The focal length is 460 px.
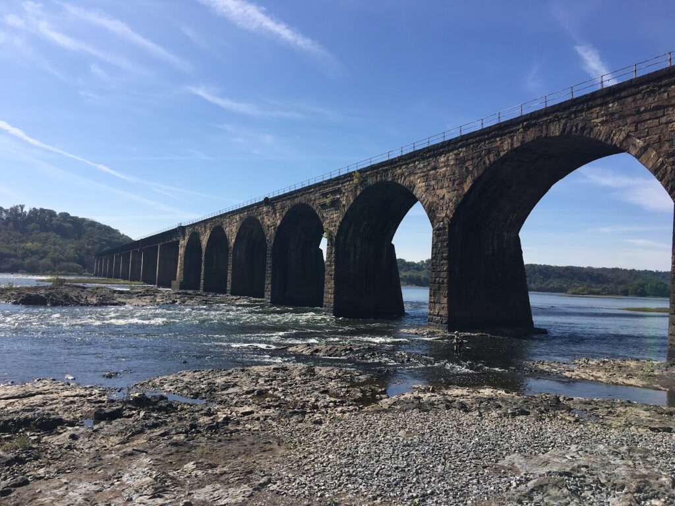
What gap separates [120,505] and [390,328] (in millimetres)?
25811

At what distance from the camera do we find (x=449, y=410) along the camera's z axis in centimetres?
1086

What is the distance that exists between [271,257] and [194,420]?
131 feet

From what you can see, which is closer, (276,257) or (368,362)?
(368,362)

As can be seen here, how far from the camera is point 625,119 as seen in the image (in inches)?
746

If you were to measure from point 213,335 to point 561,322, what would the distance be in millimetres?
33335

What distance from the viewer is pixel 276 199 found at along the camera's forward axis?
162 feet

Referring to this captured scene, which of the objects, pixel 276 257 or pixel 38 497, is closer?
pixel 38 497

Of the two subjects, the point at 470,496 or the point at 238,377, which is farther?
the point at 238,377

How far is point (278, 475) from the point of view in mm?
6848

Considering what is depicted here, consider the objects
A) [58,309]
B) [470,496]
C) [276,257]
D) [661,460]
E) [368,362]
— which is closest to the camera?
[470,496]

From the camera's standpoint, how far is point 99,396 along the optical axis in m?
11.7

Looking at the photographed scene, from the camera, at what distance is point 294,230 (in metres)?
49.2

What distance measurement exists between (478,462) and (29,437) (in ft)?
26.8

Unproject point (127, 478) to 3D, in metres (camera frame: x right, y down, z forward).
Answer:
(-3.09, 3.32, 6.78)

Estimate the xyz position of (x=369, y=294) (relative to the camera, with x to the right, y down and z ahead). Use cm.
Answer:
(271, 349, 3903)

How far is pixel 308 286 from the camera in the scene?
50.7 m

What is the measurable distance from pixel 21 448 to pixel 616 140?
22.2 meters

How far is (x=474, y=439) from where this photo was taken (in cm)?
843

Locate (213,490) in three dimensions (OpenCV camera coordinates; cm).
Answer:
(-173, 331, 641)

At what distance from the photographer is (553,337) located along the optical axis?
29.2m

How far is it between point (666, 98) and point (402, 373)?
14543mm

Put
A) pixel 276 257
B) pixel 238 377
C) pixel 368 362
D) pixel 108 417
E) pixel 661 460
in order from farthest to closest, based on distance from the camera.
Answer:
pixel 276 257 → pixel 368 362 → pixel 238 377 → pixel 108 417 → pixel 661 460
